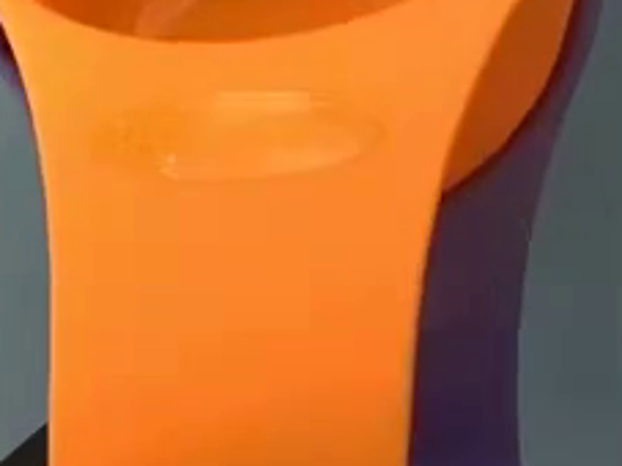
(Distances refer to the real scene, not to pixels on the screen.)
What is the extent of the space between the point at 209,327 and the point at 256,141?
0.056ft

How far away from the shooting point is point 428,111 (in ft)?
0.270

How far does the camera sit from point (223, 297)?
8.0cm

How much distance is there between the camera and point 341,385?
8.0 centimetres

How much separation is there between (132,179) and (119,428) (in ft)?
0.074

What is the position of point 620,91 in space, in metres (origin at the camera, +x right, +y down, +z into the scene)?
(0.056, -0.026, 0.186)

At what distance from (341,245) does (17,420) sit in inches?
4.03

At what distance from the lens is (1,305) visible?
164 millimetres

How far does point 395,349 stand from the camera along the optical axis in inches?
3.17

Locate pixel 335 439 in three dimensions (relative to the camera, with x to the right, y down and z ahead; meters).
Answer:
(0.002, 0.018, 0.079)

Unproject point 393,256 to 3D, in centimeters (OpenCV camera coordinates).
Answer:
(0.7, 0.2, 8.1)

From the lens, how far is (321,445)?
79 millimetres

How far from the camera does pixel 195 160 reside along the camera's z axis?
0.263ft

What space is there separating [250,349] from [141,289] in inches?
0.44

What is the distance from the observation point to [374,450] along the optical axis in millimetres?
79

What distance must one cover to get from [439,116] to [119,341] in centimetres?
3.4

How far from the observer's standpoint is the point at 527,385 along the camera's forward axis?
171 millimetres
